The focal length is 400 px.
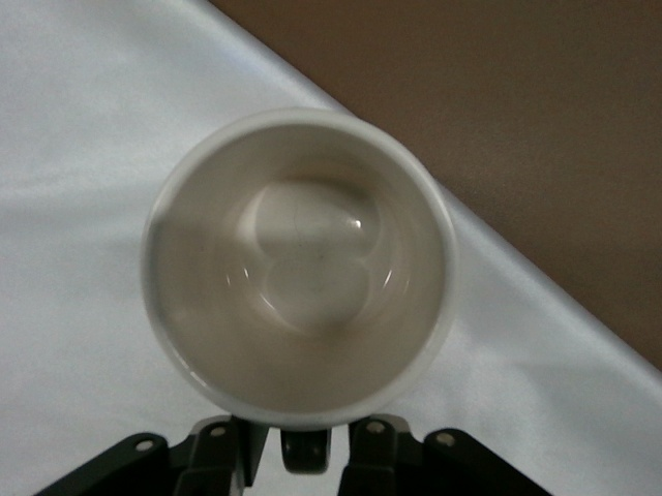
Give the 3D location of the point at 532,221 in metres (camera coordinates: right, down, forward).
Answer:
(0.111, -0.016, 0.222)

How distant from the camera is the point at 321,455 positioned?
0.13 metres

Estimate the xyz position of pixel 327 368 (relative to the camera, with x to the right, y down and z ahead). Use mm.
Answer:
(-2, 46, 156)

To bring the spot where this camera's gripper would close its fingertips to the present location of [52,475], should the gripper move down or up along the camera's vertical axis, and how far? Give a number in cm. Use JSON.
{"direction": "down", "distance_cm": 7.7}

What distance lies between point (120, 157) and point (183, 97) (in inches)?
2.01

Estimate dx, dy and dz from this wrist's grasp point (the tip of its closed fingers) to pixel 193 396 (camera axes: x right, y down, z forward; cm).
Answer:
(-7.1, 2.7, 7.1)

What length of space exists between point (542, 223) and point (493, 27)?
0.363 feet

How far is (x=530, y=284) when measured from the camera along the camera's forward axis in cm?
22.4

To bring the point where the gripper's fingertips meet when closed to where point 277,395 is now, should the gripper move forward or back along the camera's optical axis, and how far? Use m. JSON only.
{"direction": "back", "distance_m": 0.031}

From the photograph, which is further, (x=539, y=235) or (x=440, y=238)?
(x=539, y=235)

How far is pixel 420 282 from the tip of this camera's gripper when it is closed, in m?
0.07

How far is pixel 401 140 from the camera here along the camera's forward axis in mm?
222

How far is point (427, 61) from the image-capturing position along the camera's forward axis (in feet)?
0.72

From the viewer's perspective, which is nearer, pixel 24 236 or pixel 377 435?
pixel 377 435

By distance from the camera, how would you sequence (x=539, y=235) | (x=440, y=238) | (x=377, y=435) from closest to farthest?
(x=377, y=435) → (x=440, y=238) → (x=539, y=235)

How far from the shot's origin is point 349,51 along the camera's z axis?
0.22 meters

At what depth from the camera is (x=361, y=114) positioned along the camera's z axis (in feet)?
0.73

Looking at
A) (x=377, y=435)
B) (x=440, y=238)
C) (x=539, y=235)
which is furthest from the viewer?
(x=539, y=235)

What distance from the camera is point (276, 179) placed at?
17.0 cm

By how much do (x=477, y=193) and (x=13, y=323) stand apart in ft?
0.93

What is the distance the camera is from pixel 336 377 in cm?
15.1

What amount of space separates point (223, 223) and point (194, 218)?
0.02 m

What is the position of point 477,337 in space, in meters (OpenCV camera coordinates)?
(0.082, 0.050, 0.227)

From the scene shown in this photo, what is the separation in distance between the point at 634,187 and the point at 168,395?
290 millimetres

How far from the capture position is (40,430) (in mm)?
239

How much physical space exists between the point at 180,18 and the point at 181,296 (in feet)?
0.57
